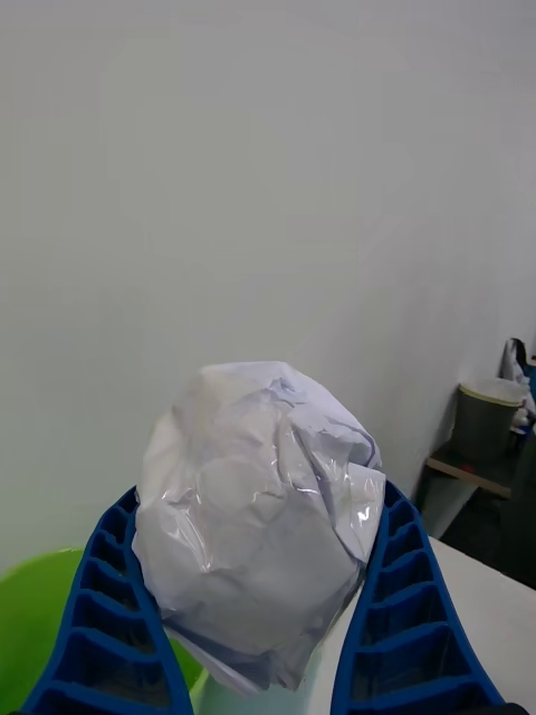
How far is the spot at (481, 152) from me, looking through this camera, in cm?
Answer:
103.8
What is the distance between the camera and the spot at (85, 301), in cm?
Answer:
40.5
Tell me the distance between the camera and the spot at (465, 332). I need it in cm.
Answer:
133.6
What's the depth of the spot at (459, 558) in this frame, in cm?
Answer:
77.6
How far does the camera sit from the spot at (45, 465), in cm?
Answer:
42.1
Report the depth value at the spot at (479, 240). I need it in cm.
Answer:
120.6
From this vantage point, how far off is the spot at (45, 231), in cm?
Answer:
36.1
